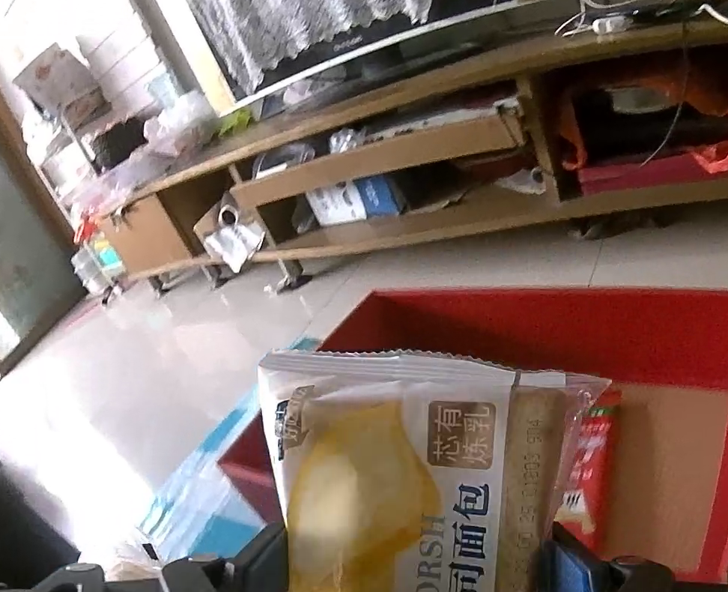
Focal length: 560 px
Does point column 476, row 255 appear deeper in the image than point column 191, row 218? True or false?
False.

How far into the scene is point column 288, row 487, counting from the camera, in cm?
13.1 cm.

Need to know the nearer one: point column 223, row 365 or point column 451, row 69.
Point column 451, row 69.

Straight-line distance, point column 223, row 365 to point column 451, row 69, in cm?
81.0 cm.

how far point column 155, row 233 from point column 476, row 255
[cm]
104.0 cm.

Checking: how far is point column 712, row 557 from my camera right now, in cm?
20.0 cm.

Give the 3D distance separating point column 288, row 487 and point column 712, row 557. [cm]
20.5 cm.

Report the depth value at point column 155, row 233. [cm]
167.8 cm.

